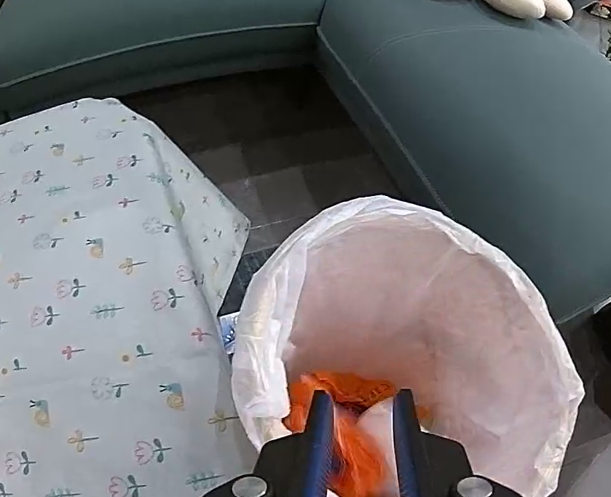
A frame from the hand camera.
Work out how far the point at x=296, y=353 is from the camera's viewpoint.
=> 16.9in or so.
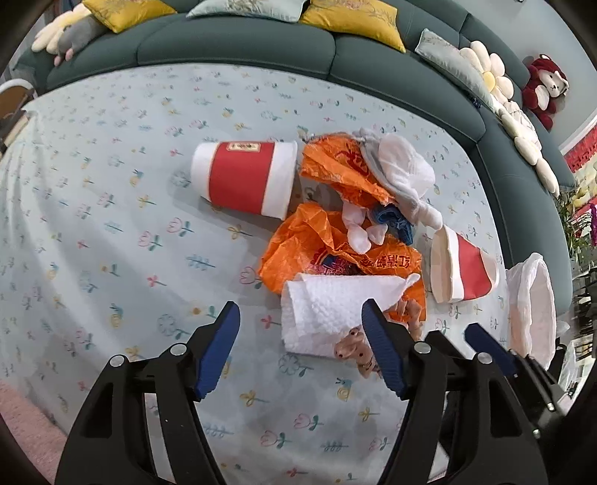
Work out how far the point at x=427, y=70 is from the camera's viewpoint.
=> 24.2in or so.
